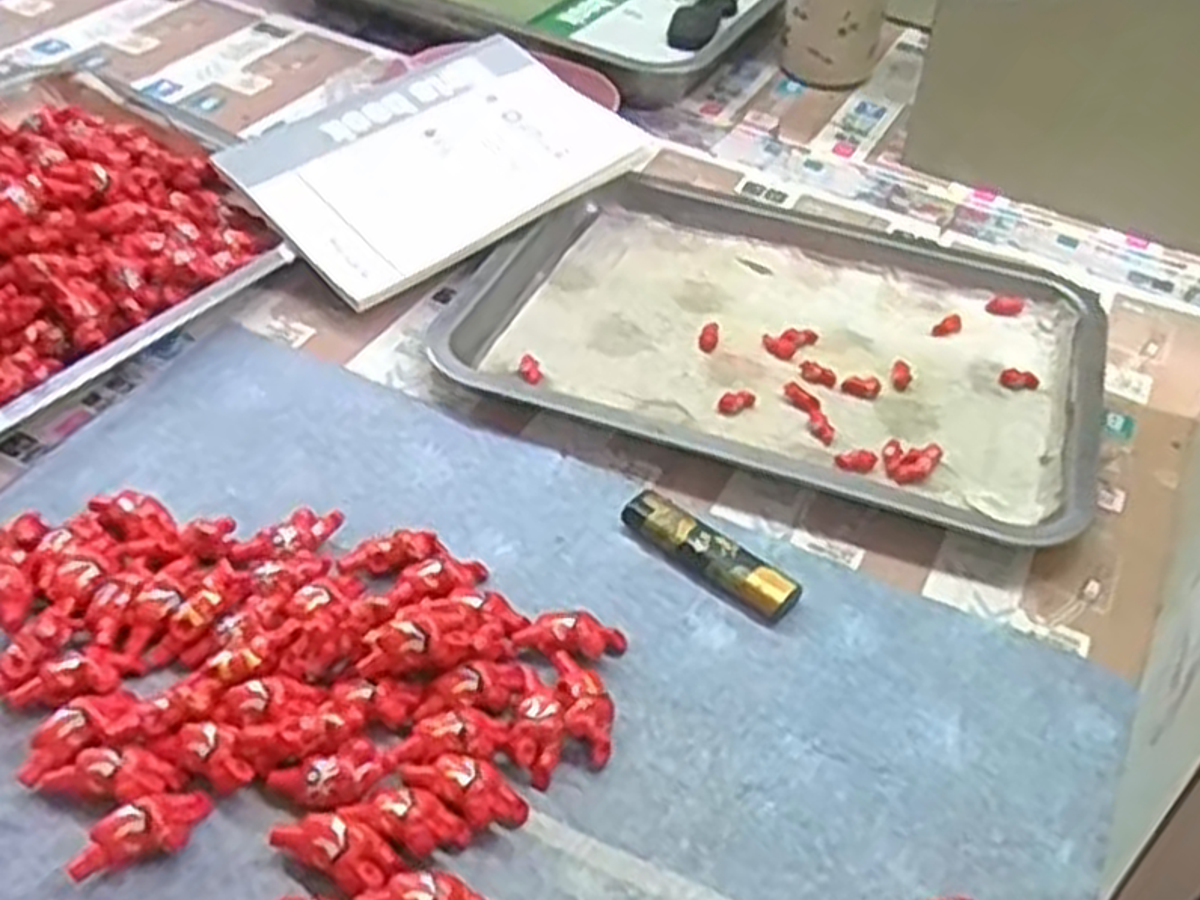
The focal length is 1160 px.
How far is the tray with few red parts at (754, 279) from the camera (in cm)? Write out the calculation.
Edges: (453, 300), (1099, 490)
Real span ≈ 34.9 cm
Span in the image = √((1099 - 453)² + (490 - 300)²) = 673 px
Depth = focal length × real span / span in the image = 1160 × 34.9 / 673 = 60.2 cm
